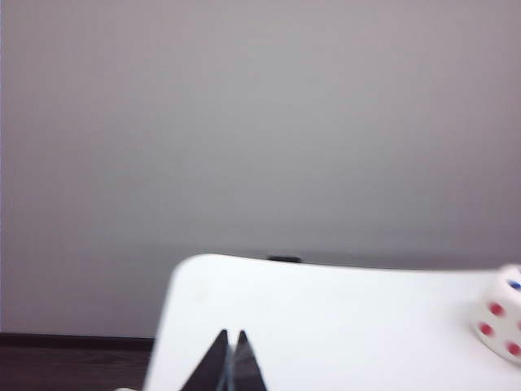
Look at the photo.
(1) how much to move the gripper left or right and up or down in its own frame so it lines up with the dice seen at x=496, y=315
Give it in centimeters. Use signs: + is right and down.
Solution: (+26.8, +24.4)
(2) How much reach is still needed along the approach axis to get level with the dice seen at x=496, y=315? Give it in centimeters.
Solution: 24.1
